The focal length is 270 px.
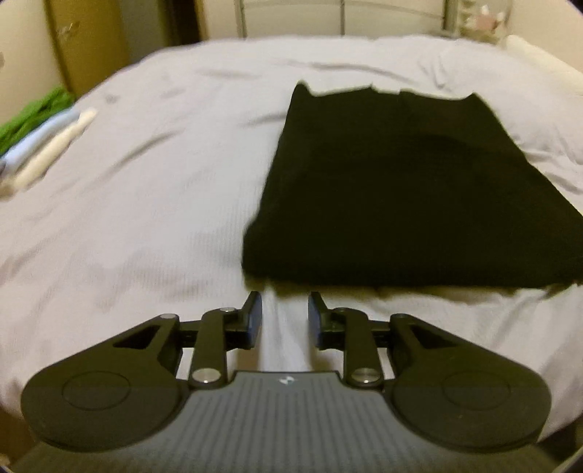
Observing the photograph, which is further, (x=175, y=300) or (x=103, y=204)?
(x=103, y=204)

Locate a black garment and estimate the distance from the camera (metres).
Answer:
[412, 193], 0.220 metres

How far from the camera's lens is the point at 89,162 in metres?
0.34

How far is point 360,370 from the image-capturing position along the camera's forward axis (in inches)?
2.46

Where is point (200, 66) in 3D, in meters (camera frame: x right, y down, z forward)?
(-0.232, -0.440, 0.592)

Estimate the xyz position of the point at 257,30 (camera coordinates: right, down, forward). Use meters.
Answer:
(-0.244, -1.621, 1.706)

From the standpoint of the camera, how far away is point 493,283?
16.9 cm

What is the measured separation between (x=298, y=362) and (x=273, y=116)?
0.37m

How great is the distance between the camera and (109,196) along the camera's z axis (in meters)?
0.27

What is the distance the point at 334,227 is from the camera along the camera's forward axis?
19.7 centimetres

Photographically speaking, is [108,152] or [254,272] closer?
[254,272]

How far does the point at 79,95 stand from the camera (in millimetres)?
1281

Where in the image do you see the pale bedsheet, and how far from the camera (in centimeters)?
(152,189), 27.4 centimeters

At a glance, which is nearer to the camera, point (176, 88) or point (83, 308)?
point (83, 308)

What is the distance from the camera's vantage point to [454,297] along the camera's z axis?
0.566 feet

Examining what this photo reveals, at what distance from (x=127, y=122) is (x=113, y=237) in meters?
0.34

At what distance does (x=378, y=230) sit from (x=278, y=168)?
4.66 inches

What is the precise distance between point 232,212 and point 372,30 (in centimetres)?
222.0

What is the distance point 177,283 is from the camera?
0.19 m
